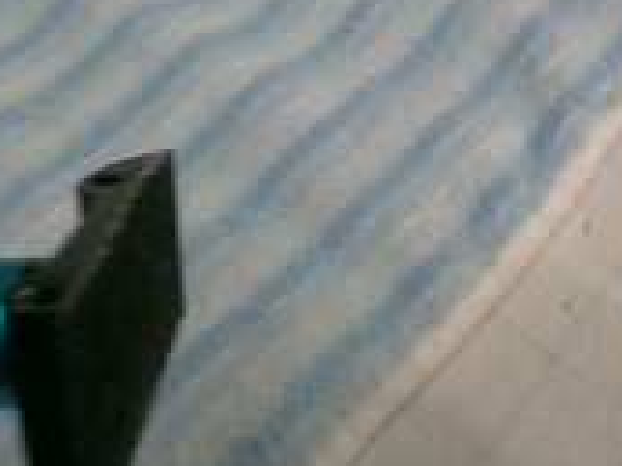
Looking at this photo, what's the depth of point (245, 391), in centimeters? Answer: Roughly 14.6 cm.
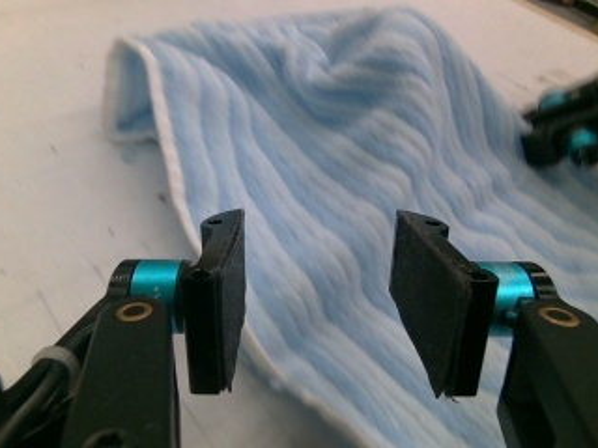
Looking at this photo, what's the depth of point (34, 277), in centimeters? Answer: Roughly 14.1 cm.
